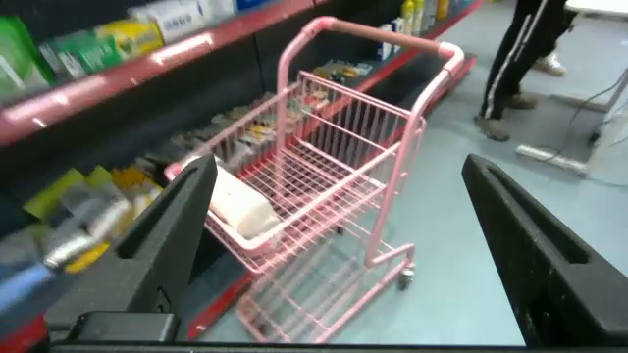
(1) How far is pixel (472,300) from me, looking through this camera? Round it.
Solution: roughly 112 cm
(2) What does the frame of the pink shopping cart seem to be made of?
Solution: Metal wire and tubing
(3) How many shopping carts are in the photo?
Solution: One
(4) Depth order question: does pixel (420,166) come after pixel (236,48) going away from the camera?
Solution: yep
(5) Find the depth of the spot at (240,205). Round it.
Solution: roughly 57 cm
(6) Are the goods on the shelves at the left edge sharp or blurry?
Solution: Blurry
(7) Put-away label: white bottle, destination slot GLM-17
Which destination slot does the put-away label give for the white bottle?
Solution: GLM-17
